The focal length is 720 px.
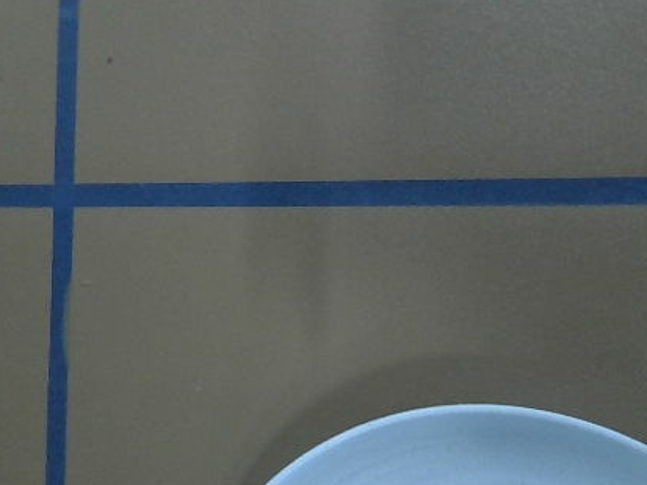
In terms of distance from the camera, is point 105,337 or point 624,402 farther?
point 105,337

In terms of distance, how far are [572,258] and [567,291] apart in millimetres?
12

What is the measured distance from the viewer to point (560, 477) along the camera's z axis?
0.827 feet

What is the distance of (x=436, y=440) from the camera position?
0.851 ft

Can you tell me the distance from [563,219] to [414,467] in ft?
0.353

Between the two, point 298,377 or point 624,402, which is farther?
point 298,377

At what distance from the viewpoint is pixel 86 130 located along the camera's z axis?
0.320 metres

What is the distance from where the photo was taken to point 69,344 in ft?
1.046

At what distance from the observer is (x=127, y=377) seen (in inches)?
12.24

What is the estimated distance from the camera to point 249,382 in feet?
0.973

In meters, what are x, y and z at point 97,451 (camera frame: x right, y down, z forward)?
(-0.098, 0.091, 0.313)

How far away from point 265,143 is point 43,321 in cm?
12.7

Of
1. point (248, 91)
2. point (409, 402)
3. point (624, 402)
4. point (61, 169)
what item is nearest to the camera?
point (624, 402)

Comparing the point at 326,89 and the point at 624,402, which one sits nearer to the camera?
the point at 624,402

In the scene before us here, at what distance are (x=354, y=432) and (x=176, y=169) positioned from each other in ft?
0.434

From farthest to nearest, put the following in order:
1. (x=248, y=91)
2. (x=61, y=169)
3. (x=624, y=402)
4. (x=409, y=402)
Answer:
(x=61, y=169)
(x=248, y=91)
(x=409, y=402)
(x=624, y=402)

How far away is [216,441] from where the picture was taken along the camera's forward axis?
30.0 cm

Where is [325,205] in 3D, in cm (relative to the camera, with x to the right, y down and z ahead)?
(0.1, -1.5, 29.0)

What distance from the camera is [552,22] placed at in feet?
0.883

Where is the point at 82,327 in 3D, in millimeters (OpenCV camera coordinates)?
(-105, 37, 317)

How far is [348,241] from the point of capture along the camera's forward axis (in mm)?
287

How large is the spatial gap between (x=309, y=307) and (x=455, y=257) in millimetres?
62

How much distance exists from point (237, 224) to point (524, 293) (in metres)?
0.118
